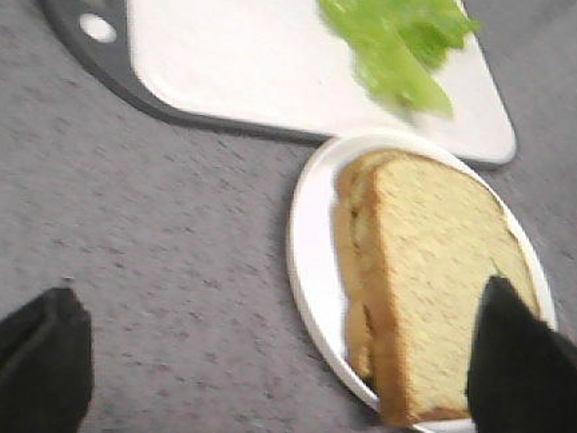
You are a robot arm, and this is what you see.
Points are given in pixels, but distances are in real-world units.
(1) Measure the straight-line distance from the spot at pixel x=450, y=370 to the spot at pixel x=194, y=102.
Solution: 185 millimeters.
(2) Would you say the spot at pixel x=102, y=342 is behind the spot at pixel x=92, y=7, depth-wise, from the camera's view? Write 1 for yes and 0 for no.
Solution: 0
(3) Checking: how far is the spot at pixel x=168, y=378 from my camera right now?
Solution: 272 millimeters.
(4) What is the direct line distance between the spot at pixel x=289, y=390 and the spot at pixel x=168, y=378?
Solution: 57 millimeters.
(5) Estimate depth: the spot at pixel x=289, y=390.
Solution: 298 millimeters.
